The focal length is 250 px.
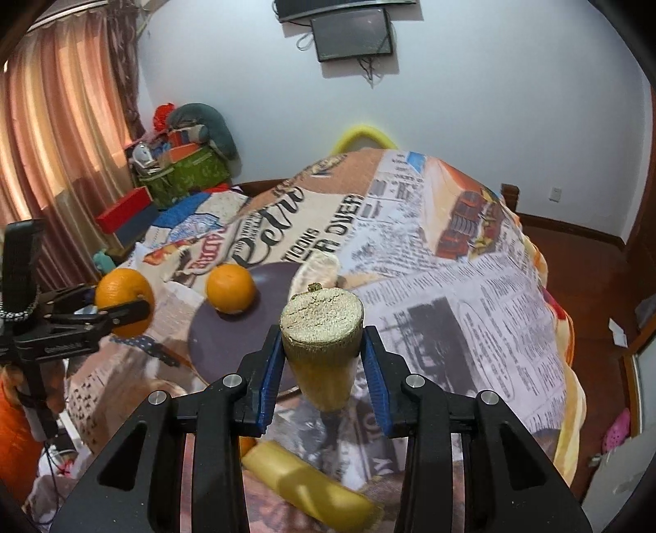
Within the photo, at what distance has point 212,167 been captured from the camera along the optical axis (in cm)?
152.6

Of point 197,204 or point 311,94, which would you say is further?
point 311,94

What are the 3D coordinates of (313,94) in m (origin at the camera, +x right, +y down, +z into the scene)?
(-0.041, -1.007, 1.182)

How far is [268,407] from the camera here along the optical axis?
2.86 inches

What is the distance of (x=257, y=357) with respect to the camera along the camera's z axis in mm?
89

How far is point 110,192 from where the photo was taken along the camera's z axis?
1.259 metres

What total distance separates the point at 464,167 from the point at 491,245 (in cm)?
114.3

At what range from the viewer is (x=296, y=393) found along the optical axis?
21.7 cm

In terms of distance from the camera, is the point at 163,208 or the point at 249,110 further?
the point at 163,208

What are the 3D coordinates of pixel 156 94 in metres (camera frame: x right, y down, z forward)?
(-1.347, -1.452, 1.363)

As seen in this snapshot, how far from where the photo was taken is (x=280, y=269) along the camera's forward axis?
340 mm

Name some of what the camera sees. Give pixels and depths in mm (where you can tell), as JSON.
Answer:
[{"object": "small orange fruit", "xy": [247, 445], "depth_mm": 164}, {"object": "wall screen", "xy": [352, 32]}]

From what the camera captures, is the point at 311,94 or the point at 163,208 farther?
the point at 163,208

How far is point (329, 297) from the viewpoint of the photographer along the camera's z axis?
112 millimetres

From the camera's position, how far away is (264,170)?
1631mm

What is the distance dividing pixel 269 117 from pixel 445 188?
1.307 metres

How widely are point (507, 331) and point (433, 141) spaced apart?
50.60 inches

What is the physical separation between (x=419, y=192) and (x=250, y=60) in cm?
141.8
